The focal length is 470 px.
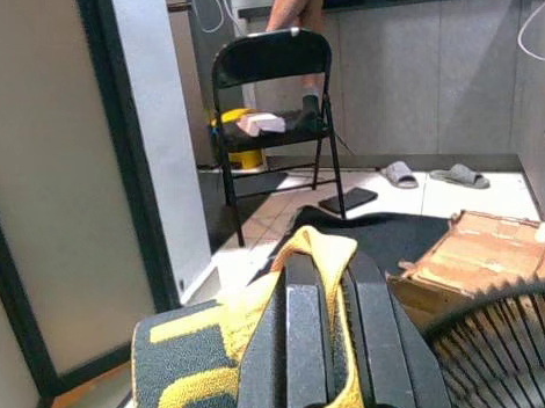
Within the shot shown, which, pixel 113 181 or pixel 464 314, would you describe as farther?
pixel 113 181

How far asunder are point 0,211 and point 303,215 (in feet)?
3.498

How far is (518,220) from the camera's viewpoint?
111.1 centimetres

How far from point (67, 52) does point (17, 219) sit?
34.5 cm

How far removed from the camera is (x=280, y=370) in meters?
0.073

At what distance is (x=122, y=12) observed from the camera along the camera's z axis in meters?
0.984

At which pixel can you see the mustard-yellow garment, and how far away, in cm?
(208, 388), 10.3 cm

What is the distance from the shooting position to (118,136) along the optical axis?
1.014 m

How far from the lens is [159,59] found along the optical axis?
110.1cm

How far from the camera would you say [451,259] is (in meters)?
1.043

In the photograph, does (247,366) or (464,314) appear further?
(464,314)

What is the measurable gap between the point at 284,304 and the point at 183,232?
3.765 feet

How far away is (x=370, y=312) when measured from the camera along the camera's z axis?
0.273 ft

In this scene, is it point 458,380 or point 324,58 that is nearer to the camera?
point 458,380

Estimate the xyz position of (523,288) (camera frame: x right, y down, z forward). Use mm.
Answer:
(158, 53, 295)

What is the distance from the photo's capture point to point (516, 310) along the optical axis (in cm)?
29.8

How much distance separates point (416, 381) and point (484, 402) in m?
0.282

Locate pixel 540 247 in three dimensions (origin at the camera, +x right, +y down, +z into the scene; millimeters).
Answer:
(582, 94, 1017)
